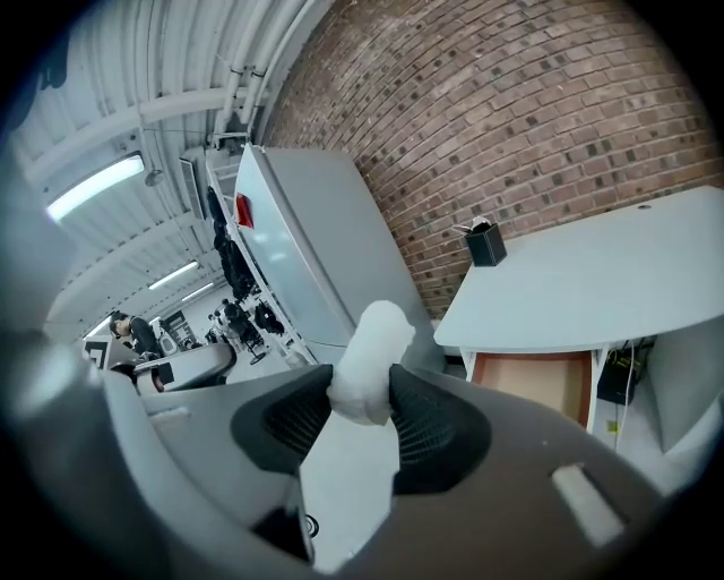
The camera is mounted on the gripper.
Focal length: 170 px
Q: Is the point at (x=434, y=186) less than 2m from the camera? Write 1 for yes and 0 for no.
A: 1
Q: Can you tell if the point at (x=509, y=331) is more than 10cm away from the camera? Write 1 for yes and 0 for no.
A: 1
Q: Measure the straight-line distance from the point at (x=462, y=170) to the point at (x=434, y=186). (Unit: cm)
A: Approx. 14.3cm.
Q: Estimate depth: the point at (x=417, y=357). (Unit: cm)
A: Approx. 83.9cm.
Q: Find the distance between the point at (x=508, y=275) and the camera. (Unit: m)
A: Approx. 0.390m.
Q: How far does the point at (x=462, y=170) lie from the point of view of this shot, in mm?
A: Approx. 591mm.
